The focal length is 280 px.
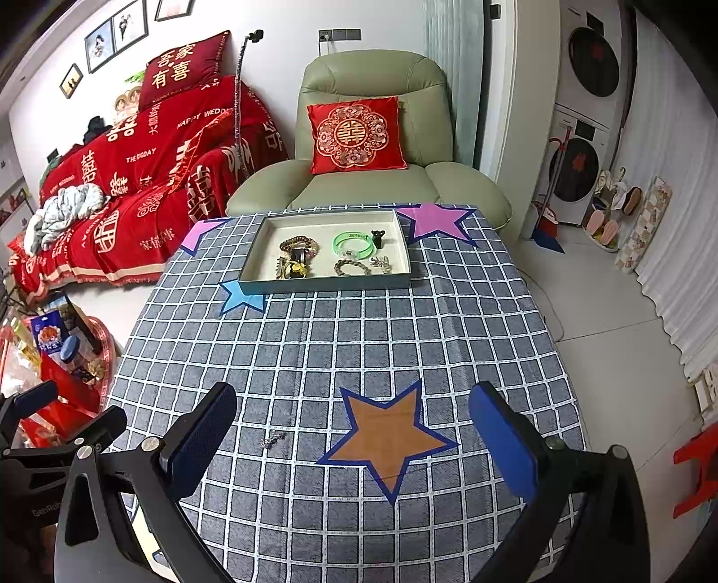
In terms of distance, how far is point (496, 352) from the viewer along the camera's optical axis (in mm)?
370

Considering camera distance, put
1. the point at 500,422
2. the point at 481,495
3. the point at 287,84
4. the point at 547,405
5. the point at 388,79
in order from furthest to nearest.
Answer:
the point at 287,84 → the point at 388,79 → the point at 547,405 → the point at 481,495 → the point at 500,422

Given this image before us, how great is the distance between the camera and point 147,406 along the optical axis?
1.064 ft

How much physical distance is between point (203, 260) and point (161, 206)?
82.6 cm

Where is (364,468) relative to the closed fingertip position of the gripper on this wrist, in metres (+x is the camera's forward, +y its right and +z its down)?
(0.150, 0.014, 0.150)

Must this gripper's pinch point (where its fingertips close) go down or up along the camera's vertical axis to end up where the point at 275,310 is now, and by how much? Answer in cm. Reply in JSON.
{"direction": "up", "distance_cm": 3.0}

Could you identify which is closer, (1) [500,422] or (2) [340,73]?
(1) [500,422]

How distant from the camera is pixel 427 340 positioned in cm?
39.0

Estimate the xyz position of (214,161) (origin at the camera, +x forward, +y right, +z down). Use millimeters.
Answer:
(885, -542, -573)

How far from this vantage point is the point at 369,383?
13.88 inches

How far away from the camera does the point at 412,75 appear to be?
37.92 inches

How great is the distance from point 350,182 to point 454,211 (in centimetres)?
49.0

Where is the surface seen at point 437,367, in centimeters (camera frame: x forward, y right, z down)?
(36.2, 11.8, 8.4)

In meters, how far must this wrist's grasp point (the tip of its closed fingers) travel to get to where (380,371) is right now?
0.243

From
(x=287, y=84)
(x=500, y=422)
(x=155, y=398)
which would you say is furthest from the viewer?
(x=287, y=84)

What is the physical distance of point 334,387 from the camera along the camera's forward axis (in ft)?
1.150

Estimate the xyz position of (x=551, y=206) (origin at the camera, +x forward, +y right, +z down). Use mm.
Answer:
(1345, 1281, -642)

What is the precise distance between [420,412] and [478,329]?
0.544 feet

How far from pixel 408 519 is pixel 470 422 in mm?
143

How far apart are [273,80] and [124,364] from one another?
1.779 metres

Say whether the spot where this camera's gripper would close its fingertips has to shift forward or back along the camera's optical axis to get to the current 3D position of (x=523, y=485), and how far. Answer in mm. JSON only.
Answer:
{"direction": "back", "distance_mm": 70}

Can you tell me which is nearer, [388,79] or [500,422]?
[500,422]

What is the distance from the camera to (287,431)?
0.312m

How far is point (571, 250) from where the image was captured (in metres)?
1.423

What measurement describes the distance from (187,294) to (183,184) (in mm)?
908

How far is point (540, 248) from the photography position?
1.422 m

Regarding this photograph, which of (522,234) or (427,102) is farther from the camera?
(522,234)
